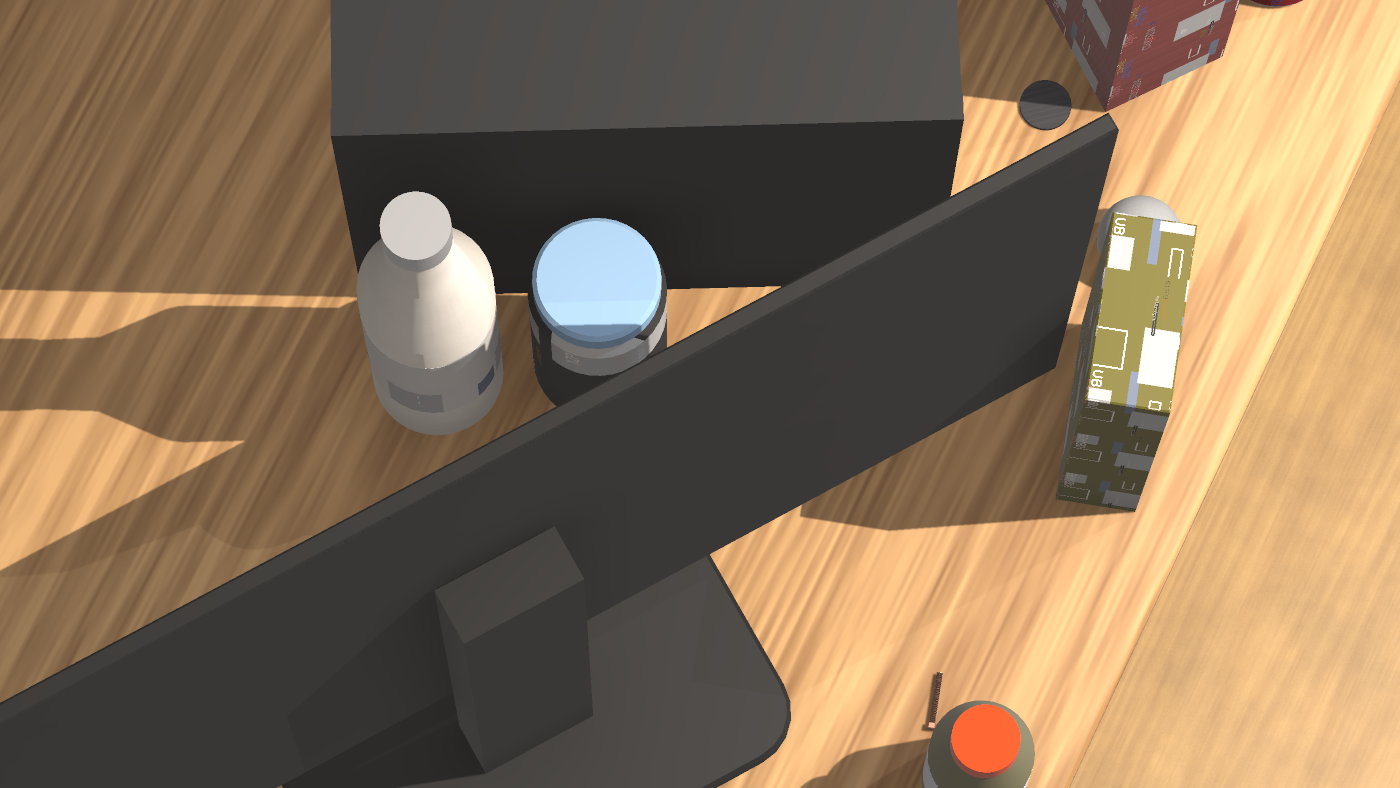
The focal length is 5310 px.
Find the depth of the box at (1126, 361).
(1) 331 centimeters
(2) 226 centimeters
(2)
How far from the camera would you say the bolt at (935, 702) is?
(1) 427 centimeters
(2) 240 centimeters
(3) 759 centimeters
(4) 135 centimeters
(2)
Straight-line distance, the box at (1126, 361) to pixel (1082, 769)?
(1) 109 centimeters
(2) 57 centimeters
(1)
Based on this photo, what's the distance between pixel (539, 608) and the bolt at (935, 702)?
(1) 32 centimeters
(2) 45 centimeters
(1)
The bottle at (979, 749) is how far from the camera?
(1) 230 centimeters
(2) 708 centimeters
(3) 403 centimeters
(1)
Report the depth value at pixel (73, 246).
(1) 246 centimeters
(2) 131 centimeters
(1)
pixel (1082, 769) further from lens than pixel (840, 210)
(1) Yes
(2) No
(1)
